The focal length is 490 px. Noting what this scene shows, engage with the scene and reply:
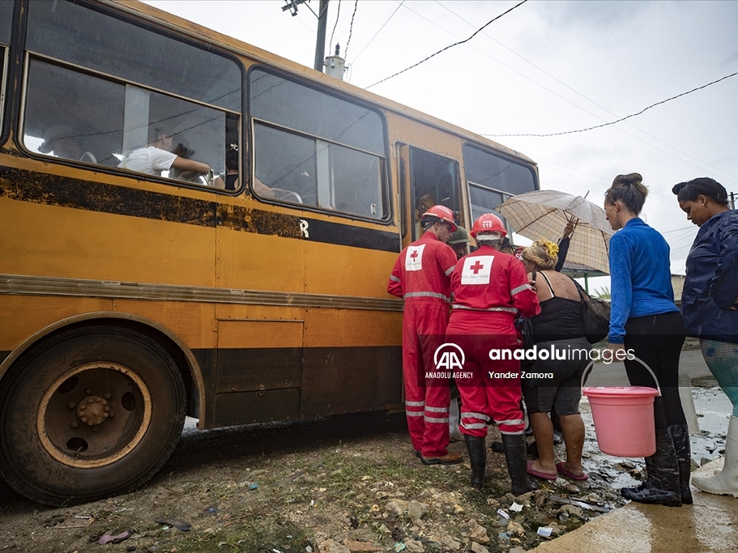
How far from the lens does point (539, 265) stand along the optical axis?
396 centimetres

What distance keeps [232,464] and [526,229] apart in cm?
388

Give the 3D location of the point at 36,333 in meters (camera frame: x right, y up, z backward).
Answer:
(-1.87, -0.32, -2.73)

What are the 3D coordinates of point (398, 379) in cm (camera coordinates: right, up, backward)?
(26, -93, -449)

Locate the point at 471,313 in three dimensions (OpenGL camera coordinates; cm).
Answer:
(74, -27, -359)

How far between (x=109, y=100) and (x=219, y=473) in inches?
105

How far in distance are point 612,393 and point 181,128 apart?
10.8 feet

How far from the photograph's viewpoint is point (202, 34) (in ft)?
11.9

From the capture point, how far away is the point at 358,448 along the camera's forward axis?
13.9 feet

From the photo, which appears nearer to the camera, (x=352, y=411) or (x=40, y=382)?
(x=40, y=382)

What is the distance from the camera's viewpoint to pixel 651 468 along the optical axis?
10.1 feet

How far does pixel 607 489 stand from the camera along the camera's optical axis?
141 inches

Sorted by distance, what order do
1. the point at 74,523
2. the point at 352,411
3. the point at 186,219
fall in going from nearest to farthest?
the point at 74,523
the point at 186,219
the point at 352,411

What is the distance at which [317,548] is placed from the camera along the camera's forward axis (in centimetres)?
242

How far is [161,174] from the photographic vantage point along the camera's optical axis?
333cm

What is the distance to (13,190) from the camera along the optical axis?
2.73 meters

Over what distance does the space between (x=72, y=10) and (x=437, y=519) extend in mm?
3797

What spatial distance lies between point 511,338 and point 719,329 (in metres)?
1.22

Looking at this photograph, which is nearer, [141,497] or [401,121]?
[141,497]

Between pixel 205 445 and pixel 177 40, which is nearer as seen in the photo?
pixel 177 40

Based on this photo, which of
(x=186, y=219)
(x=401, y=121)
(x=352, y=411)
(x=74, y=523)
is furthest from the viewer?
(x=401, y=121)

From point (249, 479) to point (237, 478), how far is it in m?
0.11

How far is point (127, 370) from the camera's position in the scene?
306 cm
